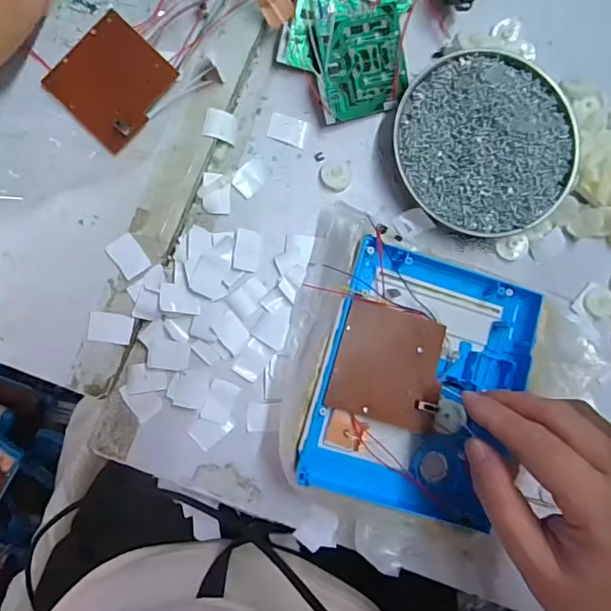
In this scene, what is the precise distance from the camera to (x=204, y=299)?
32.9cm

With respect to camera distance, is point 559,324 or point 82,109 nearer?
point 82,109

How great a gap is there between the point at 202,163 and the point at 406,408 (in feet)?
0.725

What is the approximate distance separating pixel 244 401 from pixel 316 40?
26.2cm

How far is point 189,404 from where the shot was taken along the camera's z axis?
0.331 metres

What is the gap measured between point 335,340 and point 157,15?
0.259 meters

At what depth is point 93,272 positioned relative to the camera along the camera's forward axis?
0.311 metres

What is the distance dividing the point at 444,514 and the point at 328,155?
0.258m

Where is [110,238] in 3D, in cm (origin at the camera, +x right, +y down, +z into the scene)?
(-13.7, -4.7, 31.3)

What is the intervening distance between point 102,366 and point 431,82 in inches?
12.18

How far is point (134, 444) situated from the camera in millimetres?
327

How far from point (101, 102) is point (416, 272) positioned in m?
0.249

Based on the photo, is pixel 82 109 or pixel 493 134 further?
pixel 493 134

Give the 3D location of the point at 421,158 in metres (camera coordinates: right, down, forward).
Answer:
(0.083, -0.108, 0.343)

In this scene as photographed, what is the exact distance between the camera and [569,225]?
0.375 m

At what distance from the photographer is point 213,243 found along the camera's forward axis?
13.00 inches

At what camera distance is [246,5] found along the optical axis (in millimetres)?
327

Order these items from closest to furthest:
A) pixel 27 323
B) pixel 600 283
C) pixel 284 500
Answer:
pixel 27 323, pixel 284 500, pixel 600 283

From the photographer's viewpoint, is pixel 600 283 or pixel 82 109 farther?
pixel 600 283

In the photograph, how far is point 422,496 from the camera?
0.314 m

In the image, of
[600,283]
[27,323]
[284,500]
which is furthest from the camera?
[600,283]

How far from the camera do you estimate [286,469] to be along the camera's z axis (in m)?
0.310

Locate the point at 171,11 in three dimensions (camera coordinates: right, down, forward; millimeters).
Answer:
(-96, -209, 314)
